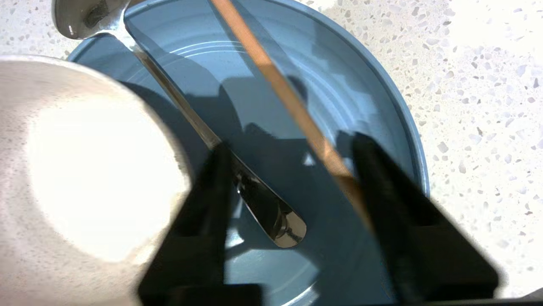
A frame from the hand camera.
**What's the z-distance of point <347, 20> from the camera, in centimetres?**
Approximately 15.1 centimeters

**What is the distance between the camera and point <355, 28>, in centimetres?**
Approximately 14.9 centimeters

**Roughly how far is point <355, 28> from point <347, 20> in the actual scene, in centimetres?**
Approximately 0.7 centimeters

